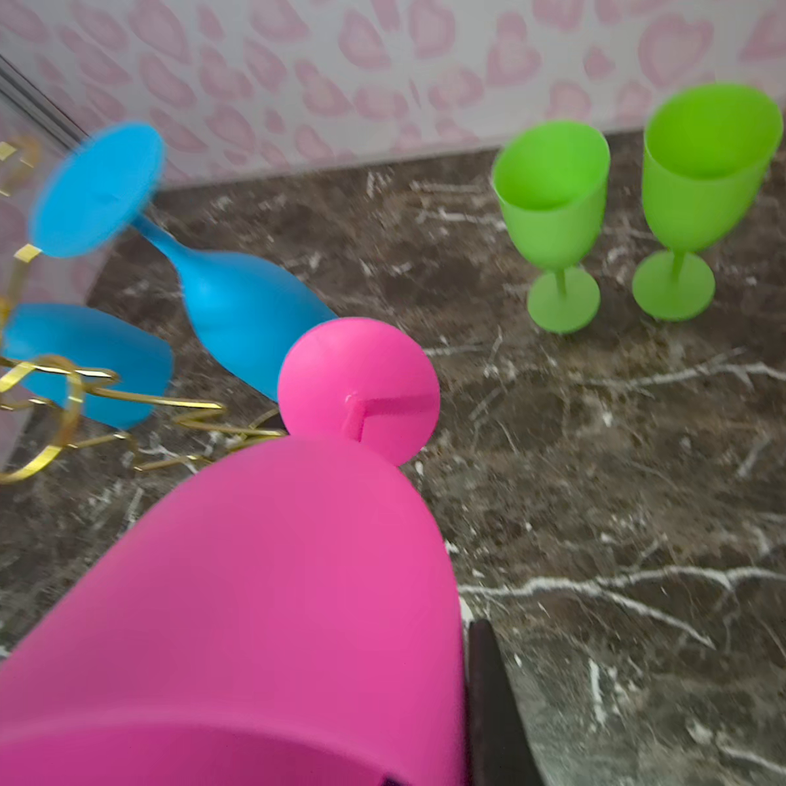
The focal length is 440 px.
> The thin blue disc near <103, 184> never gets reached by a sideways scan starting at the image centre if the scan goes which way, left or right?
right
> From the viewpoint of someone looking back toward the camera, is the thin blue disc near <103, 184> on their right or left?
right
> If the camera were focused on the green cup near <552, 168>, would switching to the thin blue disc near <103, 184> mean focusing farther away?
no
